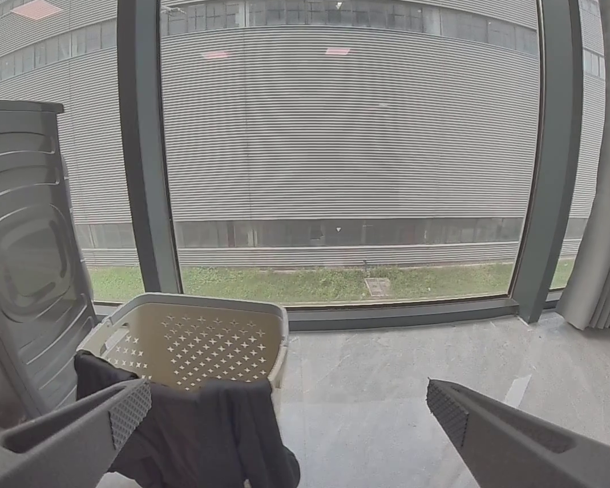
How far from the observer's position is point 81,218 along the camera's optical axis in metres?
0.97

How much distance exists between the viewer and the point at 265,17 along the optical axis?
789 mm

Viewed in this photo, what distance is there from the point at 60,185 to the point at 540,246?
167.8 centimetres

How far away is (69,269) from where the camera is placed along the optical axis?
0.69 meters

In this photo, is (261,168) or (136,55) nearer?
(136,55)

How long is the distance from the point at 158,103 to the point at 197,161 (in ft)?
0.80

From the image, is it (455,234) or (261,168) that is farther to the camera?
(455,234)

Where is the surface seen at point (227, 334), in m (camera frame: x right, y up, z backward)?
(-0.181, -0.216, -0.671)

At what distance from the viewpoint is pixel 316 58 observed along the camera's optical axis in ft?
2.80

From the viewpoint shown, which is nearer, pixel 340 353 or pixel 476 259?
pixel 340 353

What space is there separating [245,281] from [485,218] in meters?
0.98

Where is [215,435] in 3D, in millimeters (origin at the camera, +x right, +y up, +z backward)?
(-133, -297, -398)

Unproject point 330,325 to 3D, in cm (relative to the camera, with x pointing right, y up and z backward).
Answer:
(10.0, -31.2, -111.7)

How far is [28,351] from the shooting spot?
19.88 inches

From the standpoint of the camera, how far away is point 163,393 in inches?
16.33

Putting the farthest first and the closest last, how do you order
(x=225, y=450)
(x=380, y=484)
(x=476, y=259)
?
(x=476, y=259), (x=380, y=484), (x=225, y=450)

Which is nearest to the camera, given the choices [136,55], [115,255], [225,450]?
[225,450]

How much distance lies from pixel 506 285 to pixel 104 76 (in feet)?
5.99

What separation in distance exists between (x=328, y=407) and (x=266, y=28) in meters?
1.16

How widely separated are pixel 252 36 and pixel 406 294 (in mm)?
1105

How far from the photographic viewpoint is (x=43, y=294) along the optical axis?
575 millimetres

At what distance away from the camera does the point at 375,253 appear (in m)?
1.11

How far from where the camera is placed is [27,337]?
1.667ft
